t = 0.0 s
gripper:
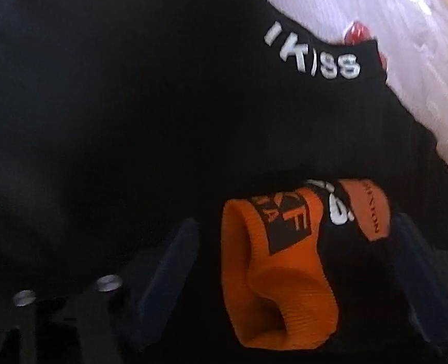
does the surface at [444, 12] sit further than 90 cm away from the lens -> no
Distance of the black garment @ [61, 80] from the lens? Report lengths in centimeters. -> 11.2 cm or so.
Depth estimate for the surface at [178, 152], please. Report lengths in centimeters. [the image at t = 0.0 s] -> Roughly 13.6 cm from the viewpoint.
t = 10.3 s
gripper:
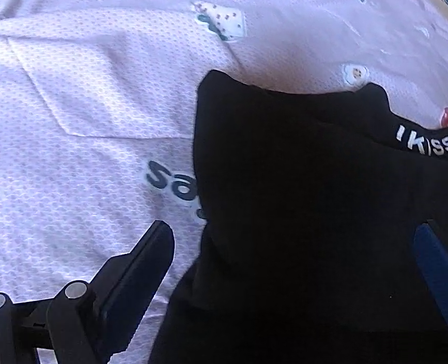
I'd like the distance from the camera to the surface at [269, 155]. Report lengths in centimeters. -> 19.4 cm.
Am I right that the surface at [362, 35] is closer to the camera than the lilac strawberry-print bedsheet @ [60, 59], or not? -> no
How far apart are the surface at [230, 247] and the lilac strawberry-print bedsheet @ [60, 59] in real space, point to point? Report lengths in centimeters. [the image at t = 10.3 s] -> Roughly 18.4 cm.
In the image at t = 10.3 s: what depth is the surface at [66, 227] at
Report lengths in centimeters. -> 16.7 cm.
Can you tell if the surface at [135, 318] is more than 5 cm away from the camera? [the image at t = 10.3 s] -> yes
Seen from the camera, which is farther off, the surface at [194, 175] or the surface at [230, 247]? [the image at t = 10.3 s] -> The surface at [194, 175] is further away.
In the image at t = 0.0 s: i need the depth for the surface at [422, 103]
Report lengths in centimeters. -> 30.0 cm.
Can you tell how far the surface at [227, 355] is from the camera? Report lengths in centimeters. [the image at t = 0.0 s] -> Looks like 12.7 cm.
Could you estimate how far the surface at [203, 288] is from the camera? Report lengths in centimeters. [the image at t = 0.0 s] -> Close to 12.8 cm.
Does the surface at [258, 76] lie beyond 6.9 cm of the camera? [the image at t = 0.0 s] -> yes
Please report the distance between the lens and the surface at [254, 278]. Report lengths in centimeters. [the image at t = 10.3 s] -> Around 16.4 cm.
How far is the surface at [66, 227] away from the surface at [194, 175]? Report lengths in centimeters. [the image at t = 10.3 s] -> It comes to 8.6 cm.
